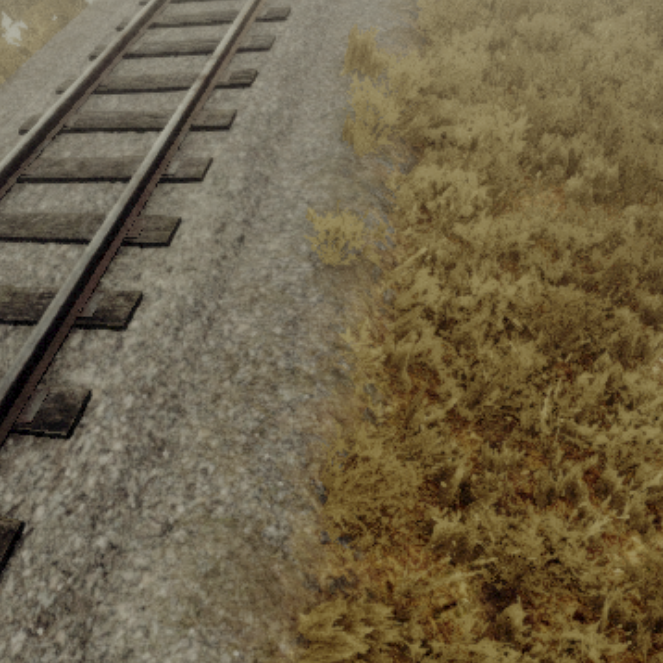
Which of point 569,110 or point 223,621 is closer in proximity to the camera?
point 223,621

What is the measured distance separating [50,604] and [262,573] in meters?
1.13

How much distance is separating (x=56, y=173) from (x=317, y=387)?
12.5ft

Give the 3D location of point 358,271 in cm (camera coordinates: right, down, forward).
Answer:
(19, -47, 501)

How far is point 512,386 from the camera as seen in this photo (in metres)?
4.13

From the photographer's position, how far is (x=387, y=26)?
8568 mm

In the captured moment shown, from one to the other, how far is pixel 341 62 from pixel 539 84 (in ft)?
7.60

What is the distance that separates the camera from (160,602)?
2.95 metres

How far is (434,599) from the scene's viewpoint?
3.46 metres

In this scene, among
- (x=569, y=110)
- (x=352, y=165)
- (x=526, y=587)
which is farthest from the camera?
(x=569, y=110)

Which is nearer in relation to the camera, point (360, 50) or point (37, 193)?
point (37, 193)

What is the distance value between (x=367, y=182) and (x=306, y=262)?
1.35 metres

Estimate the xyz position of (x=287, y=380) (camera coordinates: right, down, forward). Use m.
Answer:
(-0.32, 0.36, 4.07)

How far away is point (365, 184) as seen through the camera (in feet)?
19.3

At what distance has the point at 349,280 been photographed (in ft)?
16.0

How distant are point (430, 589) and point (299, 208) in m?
3.52

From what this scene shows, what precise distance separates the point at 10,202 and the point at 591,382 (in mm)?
5356

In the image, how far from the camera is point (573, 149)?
653 centimetres

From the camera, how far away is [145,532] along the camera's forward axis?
3253mm

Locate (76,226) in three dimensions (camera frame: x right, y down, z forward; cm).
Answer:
(-229, -91, 520)

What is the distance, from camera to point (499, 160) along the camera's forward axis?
611 centimetres

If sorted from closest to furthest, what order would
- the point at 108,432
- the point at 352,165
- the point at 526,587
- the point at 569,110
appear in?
the point at 526,587
the point at 108,432
the point at 352,165
the point at 569,110

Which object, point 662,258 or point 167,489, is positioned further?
point 662,258
